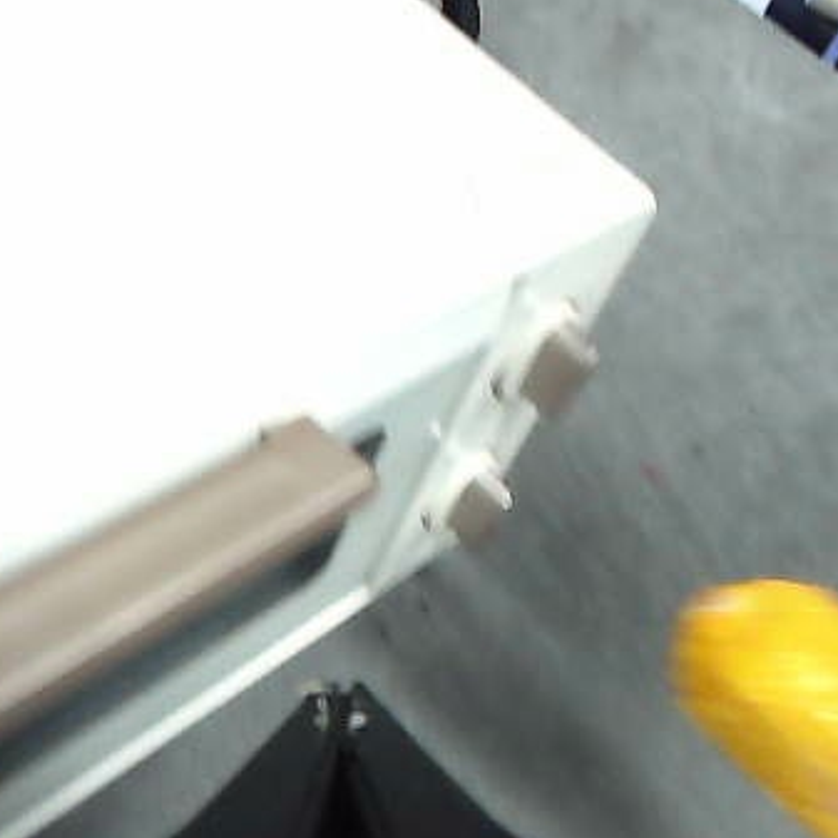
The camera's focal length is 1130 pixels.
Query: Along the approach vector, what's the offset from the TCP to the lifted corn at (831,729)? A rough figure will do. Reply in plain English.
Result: The along-axis distance from the fingertips to the lifted corn at (831,729) works out to 11 centimeters.
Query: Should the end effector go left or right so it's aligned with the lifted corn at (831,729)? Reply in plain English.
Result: From the hand's current position, the lifted corn at (831,729) is to the right.
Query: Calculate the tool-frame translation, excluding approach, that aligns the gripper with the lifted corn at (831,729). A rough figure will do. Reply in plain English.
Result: The sideways and vertical offset from the gripper's axis to the lifted corn at (831,729) is 11 centimeters to the right and 7 centimeters down.
